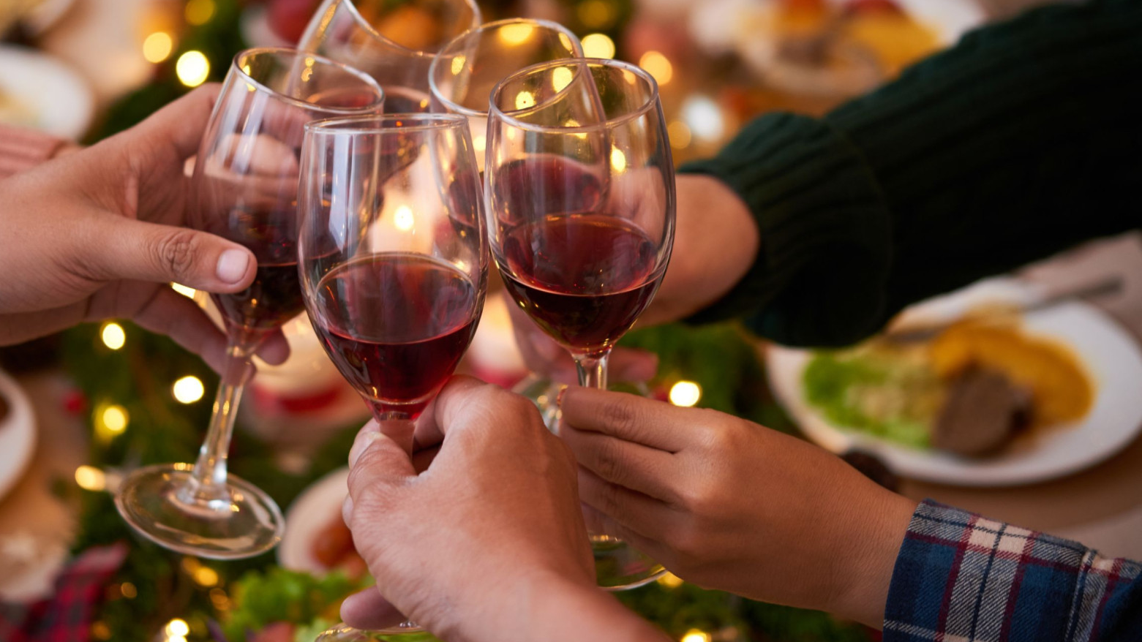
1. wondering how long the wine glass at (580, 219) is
20.1 cm.
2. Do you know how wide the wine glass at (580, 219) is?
7.1 cm.
